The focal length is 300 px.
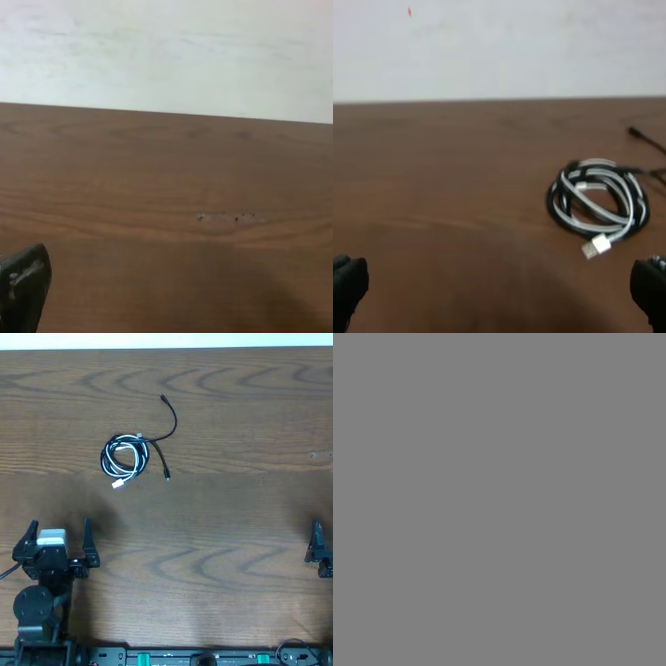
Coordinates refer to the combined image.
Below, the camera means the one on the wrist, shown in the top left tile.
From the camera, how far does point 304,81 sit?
0.56 metres

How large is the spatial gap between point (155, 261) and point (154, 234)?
37mm

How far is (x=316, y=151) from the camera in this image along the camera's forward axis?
0.50 m

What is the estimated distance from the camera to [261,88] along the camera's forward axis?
573mm

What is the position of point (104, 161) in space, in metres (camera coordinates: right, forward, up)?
(-0.091, 0.459, 0.008)

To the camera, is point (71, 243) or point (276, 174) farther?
point (276, 174)

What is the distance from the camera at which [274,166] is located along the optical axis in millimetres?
454

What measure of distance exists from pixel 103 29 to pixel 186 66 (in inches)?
6.39

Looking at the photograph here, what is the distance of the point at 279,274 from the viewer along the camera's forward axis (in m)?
0.29

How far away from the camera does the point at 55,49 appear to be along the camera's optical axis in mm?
574

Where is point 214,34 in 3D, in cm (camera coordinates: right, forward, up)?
(8.7, 53.3, 23.8)

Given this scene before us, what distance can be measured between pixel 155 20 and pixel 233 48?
0.486 feet

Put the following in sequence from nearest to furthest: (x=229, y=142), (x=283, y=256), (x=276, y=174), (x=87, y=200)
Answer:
(x=283, y=256), (x=87, y=200), (x=276, y=174), (x=229, y=142)

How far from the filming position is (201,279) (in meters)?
0.28

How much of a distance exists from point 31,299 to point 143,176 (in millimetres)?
340

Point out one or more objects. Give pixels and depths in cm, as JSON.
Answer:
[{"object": "faint speckled scuff", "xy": [224, 217], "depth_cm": 35.6}]

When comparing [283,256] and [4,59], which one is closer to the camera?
[283,256]

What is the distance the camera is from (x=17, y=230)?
0.34 metres
